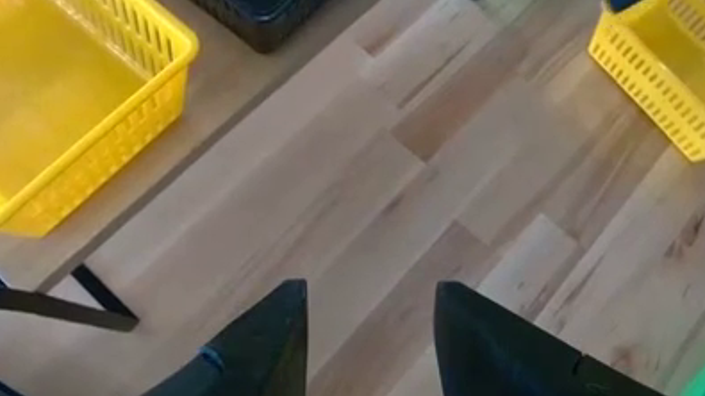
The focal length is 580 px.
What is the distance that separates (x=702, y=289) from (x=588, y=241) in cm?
9.1

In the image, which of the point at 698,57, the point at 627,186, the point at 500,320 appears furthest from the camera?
the point at 698,57

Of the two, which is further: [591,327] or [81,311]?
[591,327]

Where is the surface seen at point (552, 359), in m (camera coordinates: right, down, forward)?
(0.025, 0.020, 0.074)

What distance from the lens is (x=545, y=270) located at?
0.431 metres

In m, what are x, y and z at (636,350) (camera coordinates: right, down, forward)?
(0.202, 0.109, 0.415)

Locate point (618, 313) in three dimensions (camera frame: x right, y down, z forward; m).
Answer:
(0.193, 0.084, 0.425)

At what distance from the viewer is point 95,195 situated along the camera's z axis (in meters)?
0.263

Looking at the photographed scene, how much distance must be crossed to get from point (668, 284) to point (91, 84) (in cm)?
41.4

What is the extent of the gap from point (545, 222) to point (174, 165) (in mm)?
290

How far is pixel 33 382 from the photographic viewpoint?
365 millimetres

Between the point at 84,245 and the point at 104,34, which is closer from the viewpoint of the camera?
the point at 84,245

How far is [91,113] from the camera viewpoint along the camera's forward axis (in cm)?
28.4

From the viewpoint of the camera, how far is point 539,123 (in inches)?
18.70

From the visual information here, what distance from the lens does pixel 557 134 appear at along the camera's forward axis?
1.552 ft

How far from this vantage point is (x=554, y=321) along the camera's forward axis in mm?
417

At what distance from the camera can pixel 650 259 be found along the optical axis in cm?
44.2

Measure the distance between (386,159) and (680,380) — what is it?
10.32 inches

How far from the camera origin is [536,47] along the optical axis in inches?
19.75

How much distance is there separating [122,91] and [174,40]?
0.062 metres

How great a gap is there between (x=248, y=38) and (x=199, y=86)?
35mm

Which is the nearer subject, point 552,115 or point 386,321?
point 386,321

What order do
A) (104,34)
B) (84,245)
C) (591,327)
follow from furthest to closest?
(591,327), (104,34), (84,245)
